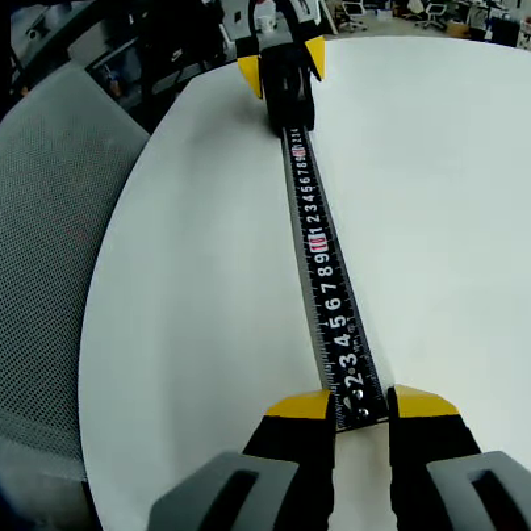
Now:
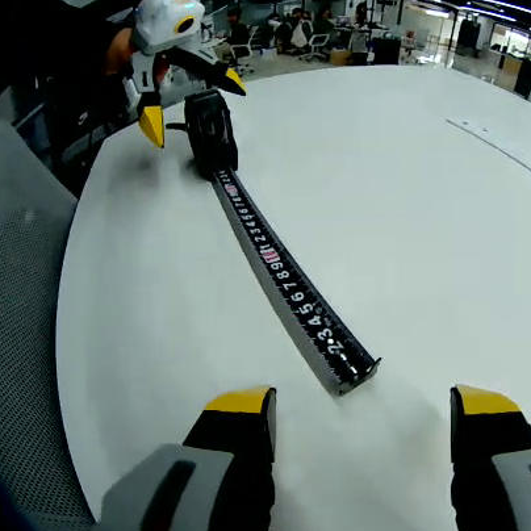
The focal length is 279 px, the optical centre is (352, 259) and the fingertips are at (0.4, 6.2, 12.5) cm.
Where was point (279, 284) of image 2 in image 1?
[316, 283]
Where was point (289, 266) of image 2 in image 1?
[336, 261]
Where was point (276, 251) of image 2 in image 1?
[327, 239]
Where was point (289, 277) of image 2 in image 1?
[331, 277]
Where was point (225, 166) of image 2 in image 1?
[299, 124]
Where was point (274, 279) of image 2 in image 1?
[311, 275]
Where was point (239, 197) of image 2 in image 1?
[305, 163]
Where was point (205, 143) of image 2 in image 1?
[278, 98]
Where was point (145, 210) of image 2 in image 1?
[210, 159]
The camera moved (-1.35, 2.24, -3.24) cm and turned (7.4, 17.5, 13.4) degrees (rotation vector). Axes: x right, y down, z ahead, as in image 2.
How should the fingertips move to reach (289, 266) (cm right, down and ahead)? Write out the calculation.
In image 1: (336, 261)
Lens distortion: small
With the camera's turn undone = (336, 261) rotated by (-7.4, -17.5, -13.4) degrees = (252, 313)
Parallax in y = 313 − 266 = 47 px
Pixels from centre = 313 − 259 = 54 px
Depth = (focal length × move down − pixels from centre × move ahead) ÷ parallax = (279 × 2.24 − 54 × (-3.24)) ÷ 47 = (624.96 − (-174.96)) ÷ 47 = 799.92 ÷ 47 = 17.0 cm
Right of the camera = (x − centre x) × depth ÷ focal length = (289 − 352) × 17.0 ÷ 279 = -3.8 cm
Down from the camera = (y − centre y) × depth ÷ focal length = (266 − 259) × 17.0 ÷ 279 = 0.4 cm
Offset = (right, down, depth) − fingertips = (-3.8, 0.4, 17.0) − (0.4, 6.2, 12.5) = (-4.2, -5.8, 4.5) cm
Would the fingertips close on that exact spot? no
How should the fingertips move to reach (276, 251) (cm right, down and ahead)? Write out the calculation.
In image 1: (327, 239)
Lens distortion: small
With the camera's turn undone = (327, 239) rotated by (-7.4, -17.5, -13.4) degrees = (236, 292)
Parallax in y = 292 − 251 = 41 px
Pixels from centre = 292 − 259 = 33 px
Depth = (focal length × move down − pixels from centre × move ahead) ÷ parallax = (279 × 2.24 − 33 × (-3.24)) ÷ 41 = (624.96 − (-106.92)) ÷ 41 = 731.88 ÷ 41 = 17.9 cm
Right of the camera = (x − centre x) × depth ÷ focal length = (276 − 352) × 17.9 ÷ 279 = -4.9 cm
Down from the camera = (y − centre y) × depth ÷ focal length = (251 − 259) × 17.9 ÷ 279 = -0.5 cm
Offset = (right, down, depth) − fingertips = (-4.9, -0.5, 17.9) − (0.4, 6.2, 12.5) = (-5.3, -6.7, 5.4) cm
Would the fingertips close on that exact spot? no
